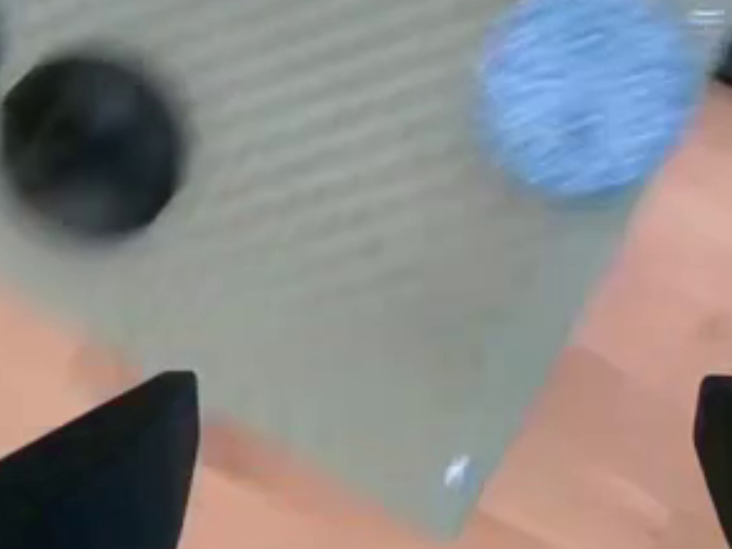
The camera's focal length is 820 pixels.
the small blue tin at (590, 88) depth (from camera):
228 mm.
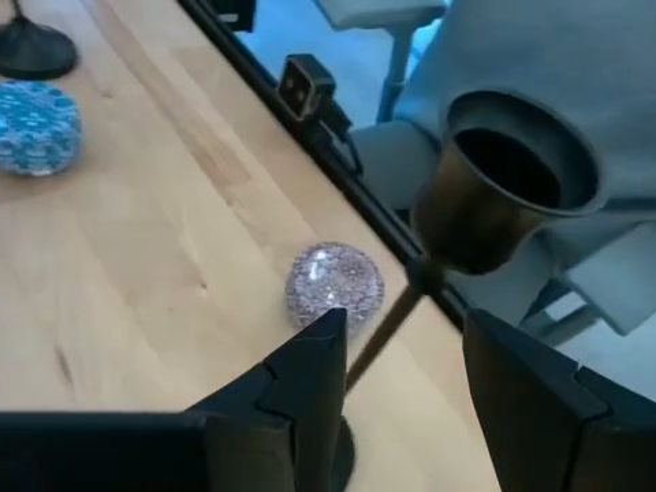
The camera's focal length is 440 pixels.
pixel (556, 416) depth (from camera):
61 mm.
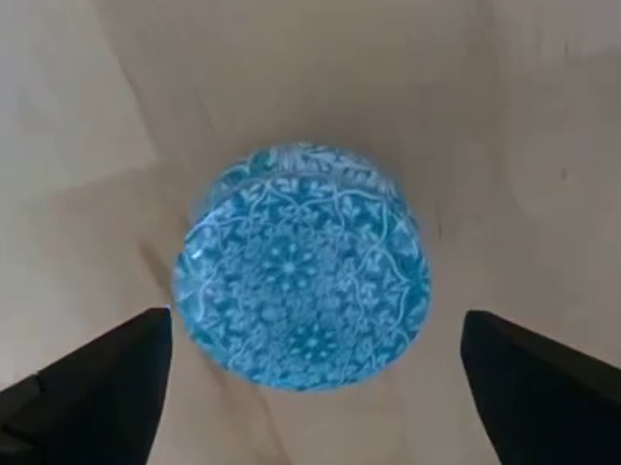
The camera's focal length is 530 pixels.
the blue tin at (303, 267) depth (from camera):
114 mm.
